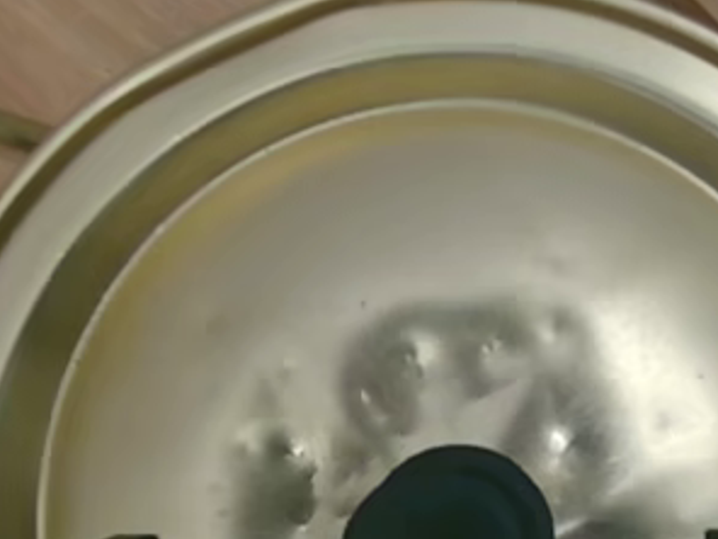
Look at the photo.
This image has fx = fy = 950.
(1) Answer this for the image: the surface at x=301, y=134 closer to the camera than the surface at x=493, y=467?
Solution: no
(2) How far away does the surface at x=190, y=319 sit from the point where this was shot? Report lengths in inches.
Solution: ~6.0 inches
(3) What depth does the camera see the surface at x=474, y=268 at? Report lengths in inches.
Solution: ~5.7 inches
